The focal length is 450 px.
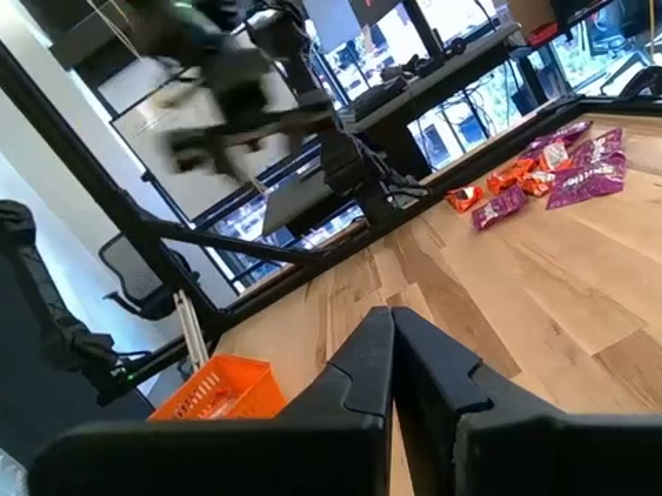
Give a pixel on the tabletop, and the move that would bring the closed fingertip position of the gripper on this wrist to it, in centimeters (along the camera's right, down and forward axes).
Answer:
(622, 276), offset (21.6, 0.3, 23.5)

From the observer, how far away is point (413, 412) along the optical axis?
0.081m

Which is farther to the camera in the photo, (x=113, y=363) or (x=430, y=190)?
(x=113, y=363)

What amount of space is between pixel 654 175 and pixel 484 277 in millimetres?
199

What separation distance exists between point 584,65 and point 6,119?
3.759 m

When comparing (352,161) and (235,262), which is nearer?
(352,161)

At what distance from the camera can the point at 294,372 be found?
0.537 meters

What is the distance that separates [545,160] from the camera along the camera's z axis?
24.06 inches

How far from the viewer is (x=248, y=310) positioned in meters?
0.814

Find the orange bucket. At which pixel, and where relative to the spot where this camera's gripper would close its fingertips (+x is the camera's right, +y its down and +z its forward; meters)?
(215, 389), offset (-0.155, 0.151, 0.440)

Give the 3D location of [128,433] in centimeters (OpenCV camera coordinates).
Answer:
(-1.5, 1.4, 3.5)

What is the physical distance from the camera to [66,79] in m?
3.228

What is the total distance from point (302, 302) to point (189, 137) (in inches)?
14.00

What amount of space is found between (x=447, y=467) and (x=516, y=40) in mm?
1224

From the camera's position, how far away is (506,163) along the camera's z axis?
2.364ft

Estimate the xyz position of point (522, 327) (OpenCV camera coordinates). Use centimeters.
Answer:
(16.0, 6.6, 36.4)

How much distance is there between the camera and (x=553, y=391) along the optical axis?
0.292m

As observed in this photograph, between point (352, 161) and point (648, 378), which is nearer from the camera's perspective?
point (648, 378)

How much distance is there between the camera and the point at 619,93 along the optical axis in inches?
24.57
